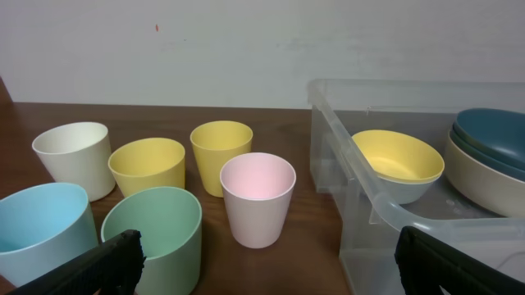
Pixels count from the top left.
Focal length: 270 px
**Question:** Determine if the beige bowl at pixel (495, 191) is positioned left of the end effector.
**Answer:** Nope

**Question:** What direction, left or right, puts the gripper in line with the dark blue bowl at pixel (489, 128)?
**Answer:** Right

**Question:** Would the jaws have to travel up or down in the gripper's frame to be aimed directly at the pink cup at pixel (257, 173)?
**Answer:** Down

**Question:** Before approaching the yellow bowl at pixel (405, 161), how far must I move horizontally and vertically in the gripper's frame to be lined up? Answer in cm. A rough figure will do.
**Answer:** 20 centimetres to the right, then 11 centimetres down

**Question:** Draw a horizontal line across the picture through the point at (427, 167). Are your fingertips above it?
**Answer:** Nope

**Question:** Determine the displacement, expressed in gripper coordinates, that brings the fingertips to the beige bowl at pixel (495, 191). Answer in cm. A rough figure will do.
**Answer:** 27 centimetres to the right, then 11 centimetres down, then 18 centimetres forward

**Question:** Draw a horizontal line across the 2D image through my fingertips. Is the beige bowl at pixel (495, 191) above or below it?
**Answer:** Above

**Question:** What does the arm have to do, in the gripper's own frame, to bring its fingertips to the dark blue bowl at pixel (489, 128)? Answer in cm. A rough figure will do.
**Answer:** 28 centimetres to the right, then 5 centimetres down, then 24 centimetres forward

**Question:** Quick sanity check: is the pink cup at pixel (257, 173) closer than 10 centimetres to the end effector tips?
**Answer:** Nope

